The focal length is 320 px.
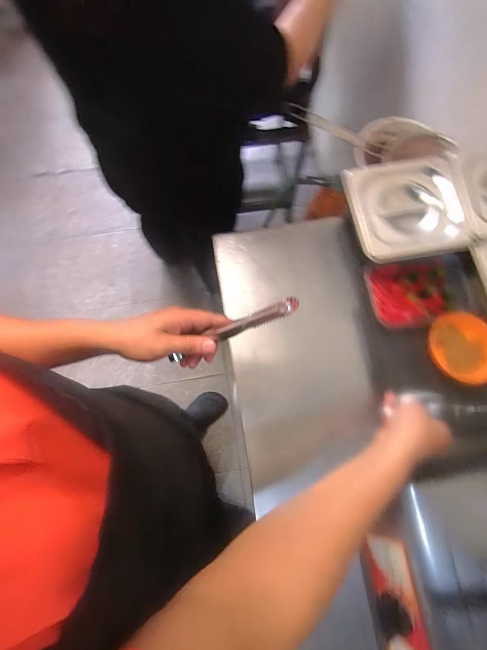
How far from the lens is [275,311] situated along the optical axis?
0.338 m

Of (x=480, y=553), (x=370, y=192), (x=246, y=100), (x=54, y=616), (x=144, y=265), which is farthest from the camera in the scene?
(x=144, y=265)

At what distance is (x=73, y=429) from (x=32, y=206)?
209.7cm

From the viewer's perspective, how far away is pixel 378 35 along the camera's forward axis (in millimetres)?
995

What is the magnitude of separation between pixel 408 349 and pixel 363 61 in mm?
1120

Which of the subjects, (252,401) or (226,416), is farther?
(226,416)

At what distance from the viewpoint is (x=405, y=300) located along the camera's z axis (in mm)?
549

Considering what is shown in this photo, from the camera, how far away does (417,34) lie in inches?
37.59

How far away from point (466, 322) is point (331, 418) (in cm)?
27.9

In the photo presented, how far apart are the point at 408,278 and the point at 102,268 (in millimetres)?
1542

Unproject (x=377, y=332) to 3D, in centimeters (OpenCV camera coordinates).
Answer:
(23.1, 1.3, 54.4)

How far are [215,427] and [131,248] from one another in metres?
1.005

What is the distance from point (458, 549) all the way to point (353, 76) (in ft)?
4.652

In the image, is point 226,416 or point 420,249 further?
point 226,416

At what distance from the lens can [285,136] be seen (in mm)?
1230

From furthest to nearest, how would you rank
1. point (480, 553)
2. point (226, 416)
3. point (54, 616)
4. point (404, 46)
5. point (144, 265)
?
point (144, 265) > point (226, 416) > point (404, 46) > point (480, 553) > point (54, 616)

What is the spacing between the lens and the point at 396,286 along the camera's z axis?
556 mm

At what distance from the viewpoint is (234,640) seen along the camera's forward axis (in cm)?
21.7

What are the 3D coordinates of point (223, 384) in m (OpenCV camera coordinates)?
(-0.093, 0.277, 1.453)

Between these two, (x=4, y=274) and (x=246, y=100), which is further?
(x=4, y=274)

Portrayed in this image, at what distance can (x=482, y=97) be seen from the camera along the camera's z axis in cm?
107.4

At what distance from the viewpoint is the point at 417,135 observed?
2.190 feet

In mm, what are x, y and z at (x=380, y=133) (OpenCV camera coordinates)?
(298, -415, 685)
